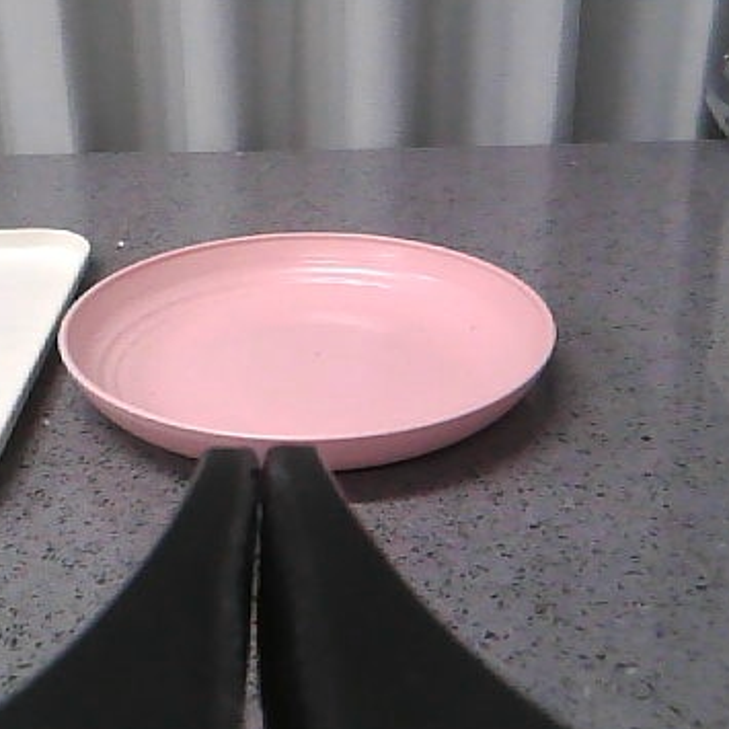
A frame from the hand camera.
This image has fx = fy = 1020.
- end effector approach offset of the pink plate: 28.1 centimetres.
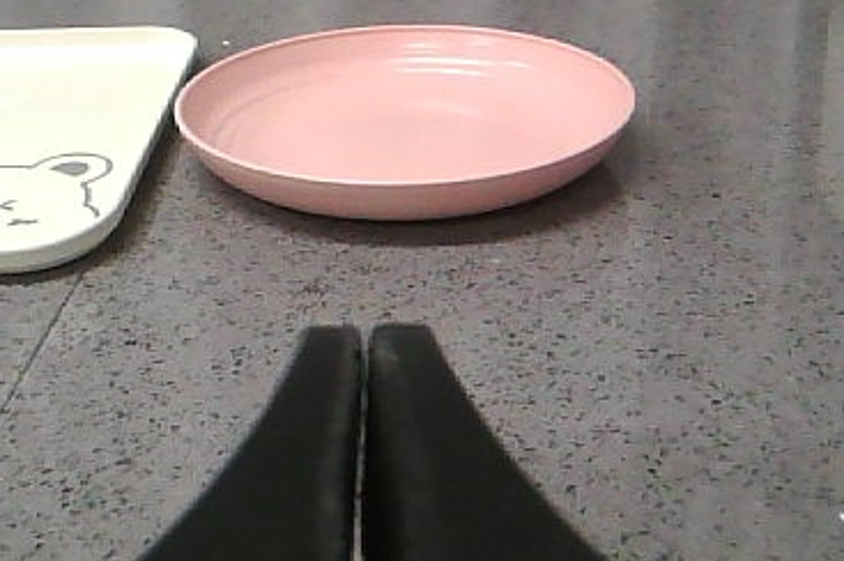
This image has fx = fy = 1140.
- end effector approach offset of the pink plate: 37.8 centimetres.
